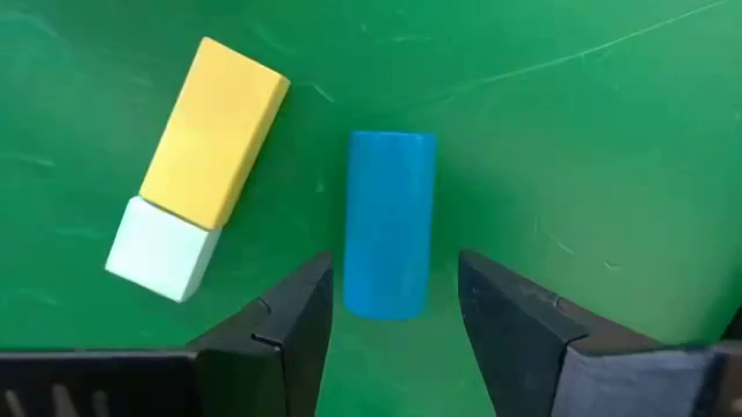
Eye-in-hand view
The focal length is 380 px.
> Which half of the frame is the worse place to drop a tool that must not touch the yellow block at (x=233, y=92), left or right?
Left
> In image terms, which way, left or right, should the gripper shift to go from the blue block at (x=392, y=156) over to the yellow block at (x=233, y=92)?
Left
